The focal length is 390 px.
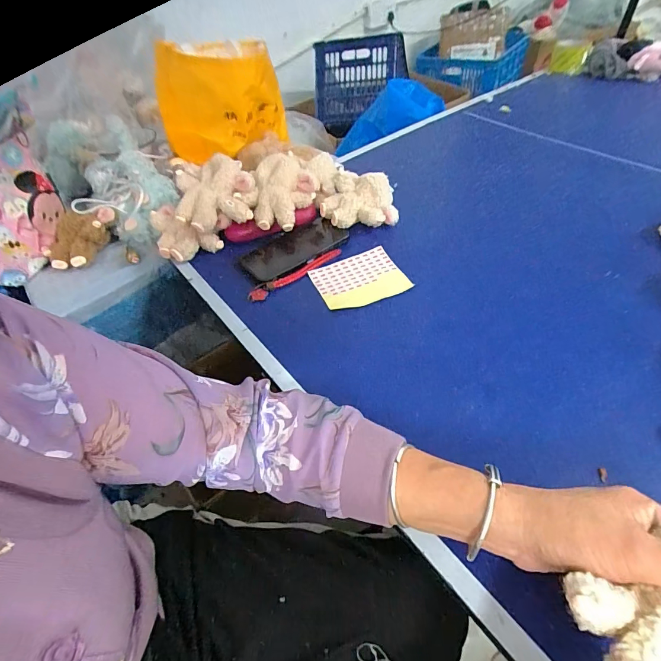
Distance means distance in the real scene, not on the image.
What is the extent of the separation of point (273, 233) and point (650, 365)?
501mm

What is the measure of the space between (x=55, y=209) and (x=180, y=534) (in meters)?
0.557

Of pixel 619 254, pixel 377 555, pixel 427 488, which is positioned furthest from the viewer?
pixel 619 254

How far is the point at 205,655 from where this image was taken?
0.371 meters

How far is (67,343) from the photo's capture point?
0.225 m

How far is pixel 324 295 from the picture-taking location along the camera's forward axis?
52.6cm

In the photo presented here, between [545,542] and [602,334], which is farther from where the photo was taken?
[602,334]

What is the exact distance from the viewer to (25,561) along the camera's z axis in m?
0.194

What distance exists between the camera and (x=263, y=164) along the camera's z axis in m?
0.588

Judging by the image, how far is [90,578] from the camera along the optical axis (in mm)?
230

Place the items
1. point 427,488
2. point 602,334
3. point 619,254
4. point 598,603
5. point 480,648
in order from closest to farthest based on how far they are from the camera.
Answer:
point 598,603 → point 427,488 → point 602,334 → point 619,254 → point 480,648

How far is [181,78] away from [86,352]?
64.4 cm

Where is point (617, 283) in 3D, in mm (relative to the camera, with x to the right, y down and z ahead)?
(371, -61, 498)

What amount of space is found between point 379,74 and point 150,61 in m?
0.808

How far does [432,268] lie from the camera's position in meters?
0.583

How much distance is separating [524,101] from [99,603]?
1.184 meters

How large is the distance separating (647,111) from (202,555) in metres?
1.221

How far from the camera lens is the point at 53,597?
0.684 ft

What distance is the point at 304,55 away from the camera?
1.259 metres

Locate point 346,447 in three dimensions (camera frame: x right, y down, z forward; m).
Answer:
(0.013, 0.097, 0.318)

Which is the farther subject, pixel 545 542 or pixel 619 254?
pixel 619 254

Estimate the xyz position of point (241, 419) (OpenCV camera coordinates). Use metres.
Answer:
(-0.072, 0.072, 0.313)

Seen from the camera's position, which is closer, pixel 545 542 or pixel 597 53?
pixel 545 542
